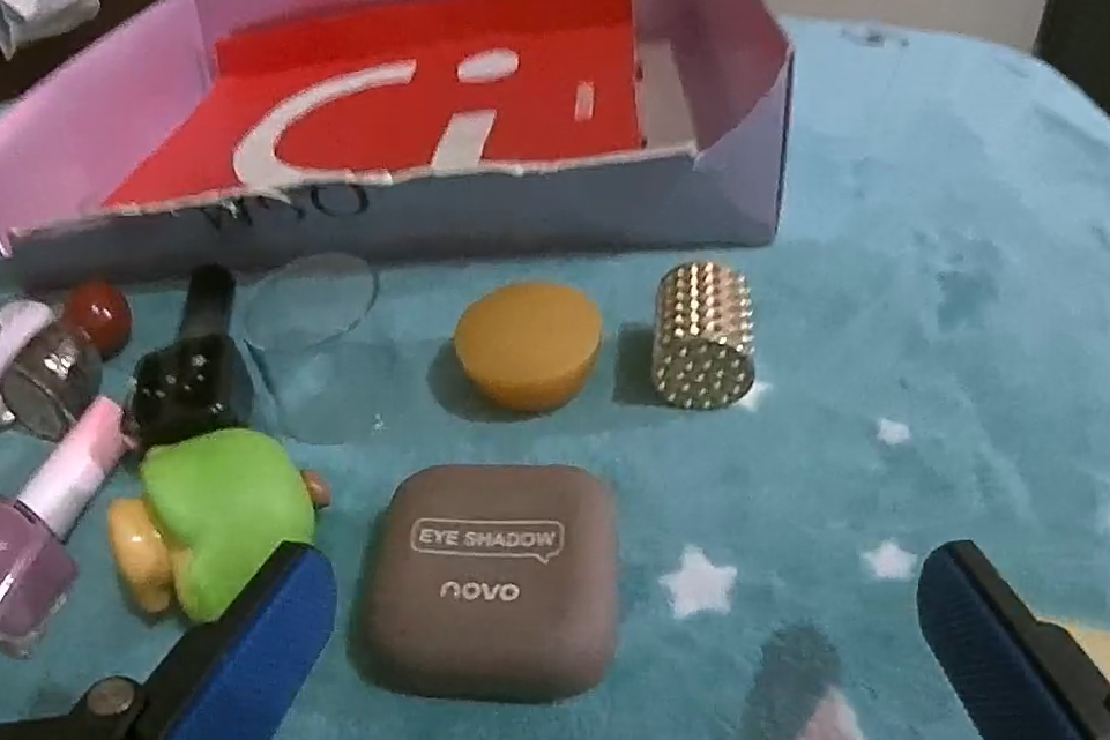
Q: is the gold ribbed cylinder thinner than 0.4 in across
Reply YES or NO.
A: NO
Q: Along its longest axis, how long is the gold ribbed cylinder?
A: 1.4 in
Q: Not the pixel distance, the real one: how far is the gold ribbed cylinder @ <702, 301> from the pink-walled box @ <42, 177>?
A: 11.5 in
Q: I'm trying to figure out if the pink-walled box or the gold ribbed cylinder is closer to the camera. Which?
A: the gold ribbed cylinder
